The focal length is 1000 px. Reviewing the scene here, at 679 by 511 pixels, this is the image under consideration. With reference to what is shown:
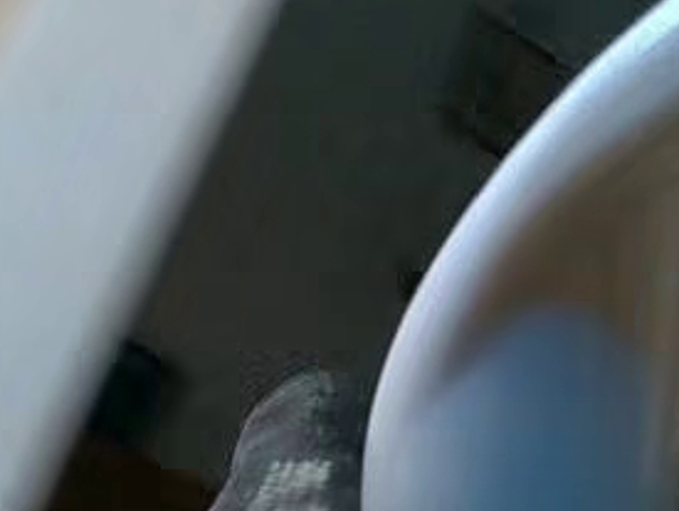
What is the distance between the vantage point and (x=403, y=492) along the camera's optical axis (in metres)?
0.06

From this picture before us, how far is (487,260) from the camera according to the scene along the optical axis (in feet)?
0.19

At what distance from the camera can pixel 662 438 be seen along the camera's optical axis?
0.06 m

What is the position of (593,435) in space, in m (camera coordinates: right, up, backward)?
(0.015, -0.011, -0.059)

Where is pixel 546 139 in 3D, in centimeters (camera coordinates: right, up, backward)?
(1.2, 0.7, -6.1)

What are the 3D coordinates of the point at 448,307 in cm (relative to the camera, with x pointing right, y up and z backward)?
(0.6, -0.3, -5.9)

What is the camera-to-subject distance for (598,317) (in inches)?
2.36

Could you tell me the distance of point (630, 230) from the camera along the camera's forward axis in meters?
0.06

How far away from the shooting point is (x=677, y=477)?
0.207 ft

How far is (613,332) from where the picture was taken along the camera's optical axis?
60mm

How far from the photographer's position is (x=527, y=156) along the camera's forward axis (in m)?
0.06

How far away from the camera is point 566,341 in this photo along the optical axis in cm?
5.9
